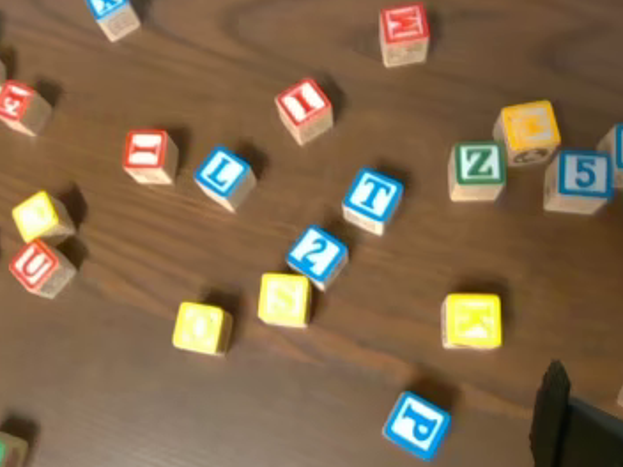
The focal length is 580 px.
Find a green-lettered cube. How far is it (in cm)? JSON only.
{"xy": [476, 167], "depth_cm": 36.3}
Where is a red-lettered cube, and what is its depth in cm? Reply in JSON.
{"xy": [303, 103], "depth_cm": 40.0}
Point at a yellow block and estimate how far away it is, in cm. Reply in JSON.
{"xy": [284, 294], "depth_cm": 36.9}
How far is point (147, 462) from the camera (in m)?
0.39
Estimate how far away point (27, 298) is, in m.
0.45
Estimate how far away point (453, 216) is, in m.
0.39
